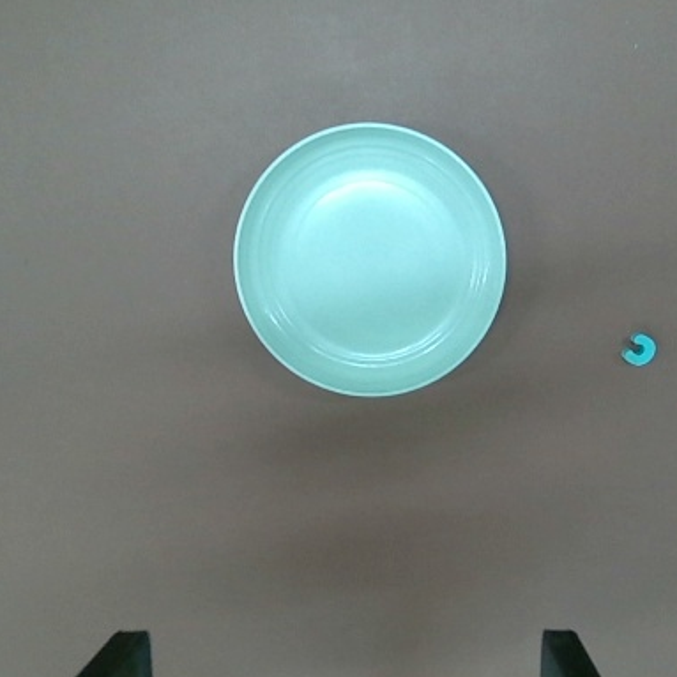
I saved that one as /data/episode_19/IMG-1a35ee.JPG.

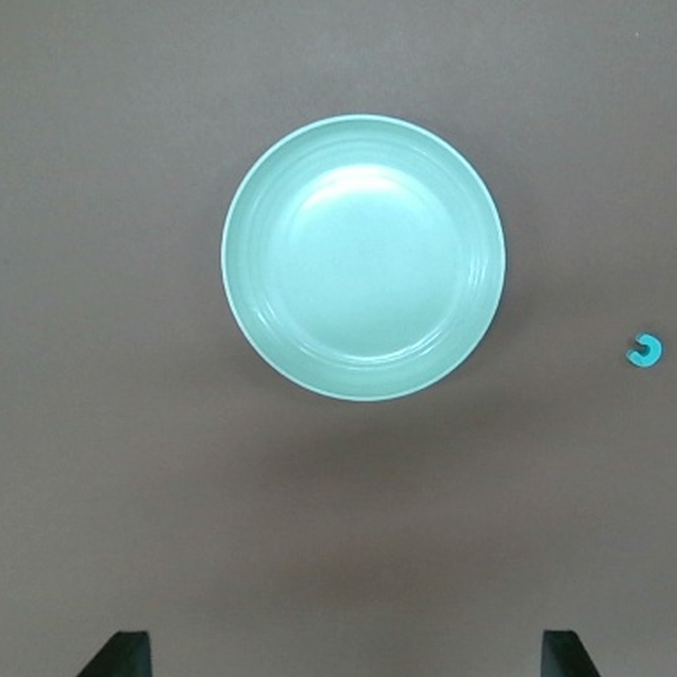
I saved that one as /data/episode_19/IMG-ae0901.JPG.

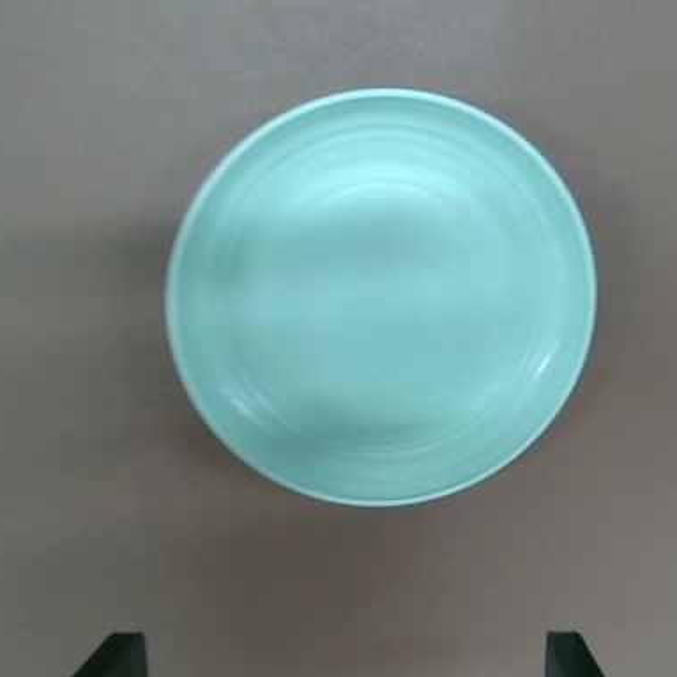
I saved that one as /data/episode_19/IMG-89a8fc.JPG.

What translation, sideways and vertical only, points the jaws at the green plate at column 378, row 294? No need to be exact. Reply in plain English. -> Pointing the fingers straight at the green plate at column 378, row 294 calls for a shift of 4 mm right and 93 mm up.
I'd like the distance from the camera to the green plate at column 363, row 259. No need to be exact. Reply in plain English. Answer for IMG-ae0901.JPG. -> In camera coordinates, the green plate at column 363, row 259 has a depth of 496 mm.
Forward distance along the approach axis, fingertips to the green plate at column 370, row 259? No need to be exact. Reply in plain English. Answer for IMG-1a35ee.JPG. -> For the fingertips to be even with the green plate at column 370, row 259, the arm must advance 364 mm.
